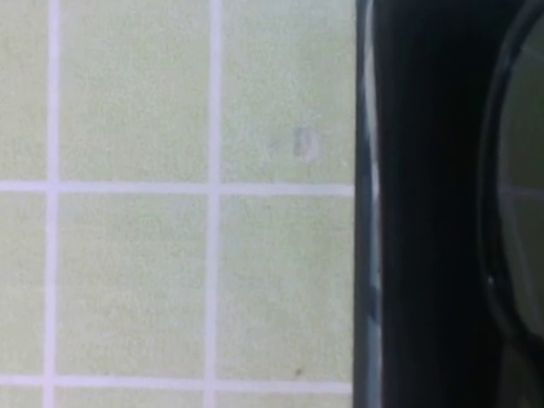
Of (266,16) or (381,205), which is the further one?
(266,16)

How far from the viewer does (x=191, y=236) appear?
0.197m

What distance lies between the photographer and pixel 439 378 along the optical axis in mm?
172

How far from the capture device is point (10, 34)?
202 millimetres

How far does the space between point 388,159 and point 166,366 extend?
0.076m

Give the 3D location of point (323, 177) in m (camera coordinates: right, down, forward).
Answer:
(0.013, -0.007, 0.196)

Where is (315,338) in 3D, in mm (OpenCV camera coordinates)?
(11, 34, 194)

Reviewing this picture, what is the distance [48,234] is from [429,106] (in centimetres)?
9.9

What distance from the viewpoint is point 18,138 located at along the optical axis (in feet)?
0.661

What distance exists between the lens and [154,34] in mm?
201

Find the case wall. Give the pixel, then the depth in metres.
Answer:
[424, 186], 0.176 metres

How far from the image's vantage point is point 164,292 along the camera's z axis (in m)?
0.197

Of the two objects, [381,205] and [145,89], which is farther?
[145,89]

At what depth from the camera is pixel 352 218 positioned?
19.5 centimetres

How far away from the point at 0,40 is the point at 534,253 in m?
0.139

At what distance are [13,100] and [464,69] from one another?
0.364 feet

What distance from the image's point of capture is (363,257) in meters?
0.194
